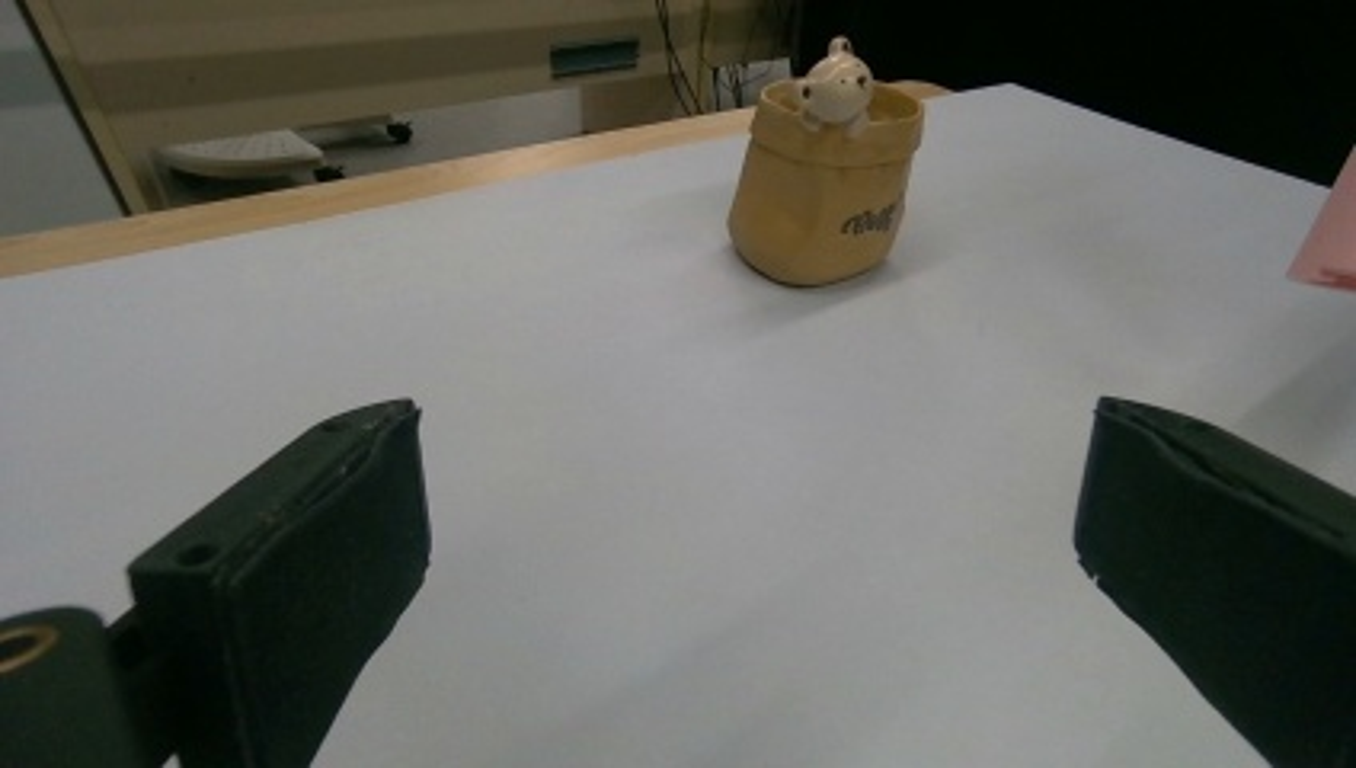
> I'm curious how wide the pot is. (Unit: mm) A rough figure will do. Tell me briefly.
Around 73 millimetres, I'd say.
